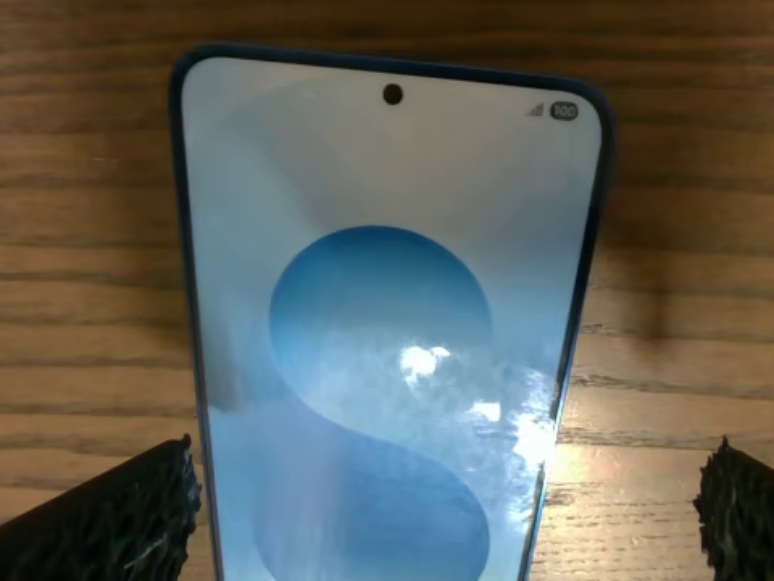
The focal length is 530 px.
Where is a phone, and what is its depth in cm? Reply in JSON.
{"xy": [392, 179], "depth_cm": 9.1}
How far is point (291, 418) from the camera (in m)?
0.11
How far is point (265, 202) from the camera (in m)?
0.09
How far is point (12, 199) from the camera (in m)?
0.10
